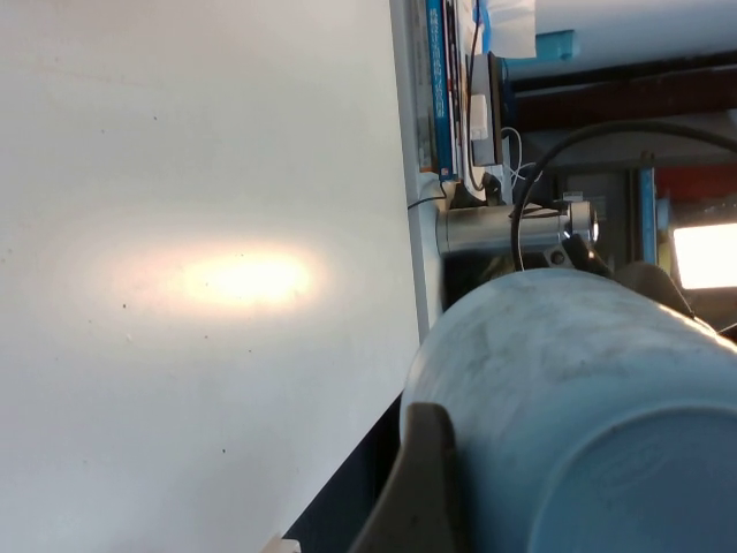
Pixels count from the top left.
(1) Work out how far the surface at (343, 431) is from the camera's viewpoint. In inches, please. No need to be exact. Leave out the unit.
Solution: 27
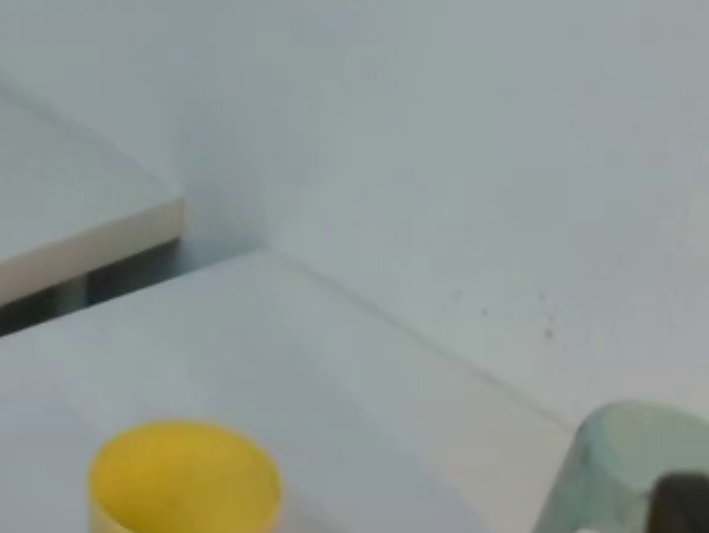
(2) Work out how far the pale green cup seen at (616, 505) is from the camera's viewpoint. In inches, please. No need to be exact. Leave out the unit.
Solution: 19
